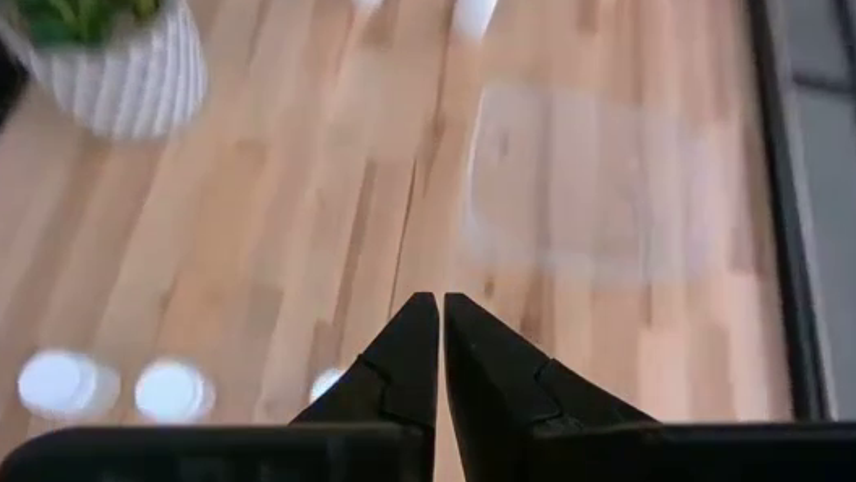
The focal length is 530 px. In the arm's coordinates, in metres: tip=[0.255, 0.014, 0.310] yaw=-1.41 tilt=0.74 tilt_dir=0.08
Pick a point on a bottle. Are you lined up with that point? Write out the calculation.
Bottle: at (67, 385)
Going straight down, the gripper lands at: (384, 405)
Gap right in the image: about -0.203 m
Gap up in the image: about 0.005 m
Image right, in the arm's axes = (cos(yaw), sin(yaw)) = (cos(-1.41), sin(-1.41)) = (0.160, -0.987)
Image up, in the arm's axes = (-sin(yaw), cos(yaw)) = (0.987, 0.160)
Move = gap right * image right + gap up * image up = -0.203 * (0.160, -0.987) + 0.005 * (0.987, 0.160) = (-0.028, 0.201) m
Goal = tip + move = (0.255, 0.014) + (-0.028, 0.201) = (0.227, 0.215) m
Distance to move = sqrt((-0.028)^2 + 0.201^2) = 0.203 m
Lined up (within 0.02 m)? 0.203 >= 0.02, so no
